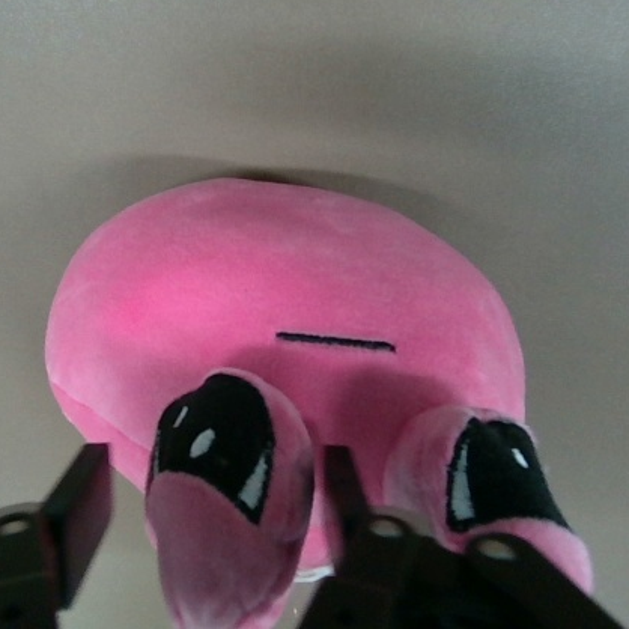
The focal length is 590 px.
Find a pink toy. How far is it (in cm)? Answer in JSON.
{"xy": [244, 324], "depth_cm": 17.5}
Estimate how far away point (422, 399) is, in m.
0.167
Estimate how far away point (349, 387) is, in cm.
16.8
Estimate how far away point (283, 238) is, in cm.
18.8
